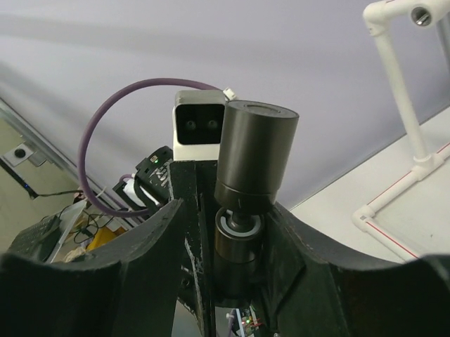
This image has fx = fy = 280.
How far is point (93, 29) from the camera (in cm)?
61.1
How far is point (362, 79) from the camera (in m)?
0.729
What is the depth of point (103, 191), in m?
0.753
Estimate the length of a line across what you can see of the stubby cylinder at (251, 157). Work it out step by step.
Actual size: about 2.8 cm
Opposite edges: (219, 152), (286, 163)
Size in pixels = sqrt((286 - 219)^2 + (163 - 152)^2) = 68 px
